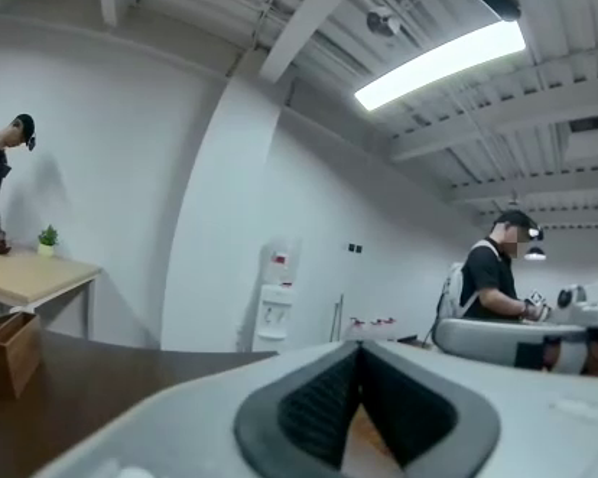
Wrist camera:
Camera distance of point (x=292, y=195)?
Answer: 2.04 m
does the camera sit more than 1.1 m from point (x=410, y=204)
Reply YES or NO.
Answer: YES
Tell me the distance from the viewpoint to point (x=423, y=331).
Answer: 3.08 m
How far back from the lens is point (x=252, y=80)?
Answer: 1.61 m
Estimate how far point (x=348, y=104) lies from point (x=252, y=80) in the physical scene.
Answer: 1.08 m
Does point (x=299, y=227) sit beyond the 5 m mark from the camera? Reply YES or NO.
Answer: NO
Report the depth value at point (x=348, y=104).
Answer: 2.11 m
